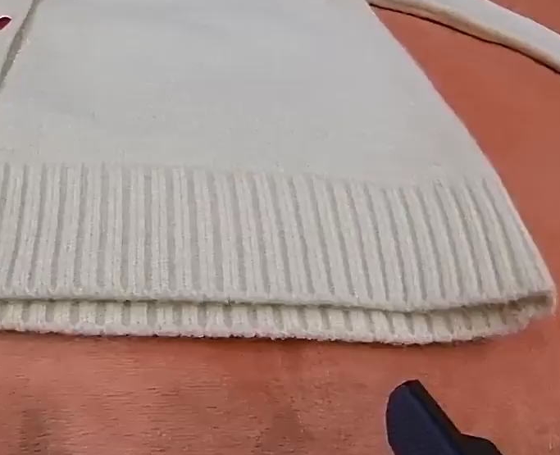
- How far into the scene is pixel x=519, y=429, counting from the camera? Reply in plain English.
- The camera is 15.9 cm from pixel x=519, y=429.
- What's the depth to pixel x=309, y=10? Reply in plain English.
- Roughly 33.0 cm from the viewpoint.
- What's the distance from my viewpoint to pixel x=6, y=74? Reply in plain English.
- Approximately 21.3 cm.
- Along the viewing direction, how far away is pixel x=152, y=439? Reply in plain English.
- About 13.2 cm from the camera.
- What depth does the camera see pixel x=22, y=250 at? Reply in plain English.
- I'd say 14.9 cm.
- what is distance of pixel x=457, y=334 to the camera
Reply in plain English.
- Somewhere near 16.7 cm.
- what is distance of pixel x=31, y=307 to the camera
Reply in plain English.
- Maybe 14.1 cm.
- Checking: how far is pixel x=31, y=307 from pixel x=152, y=439? Reply in plain English.
- Straight line: 5.6 cm.
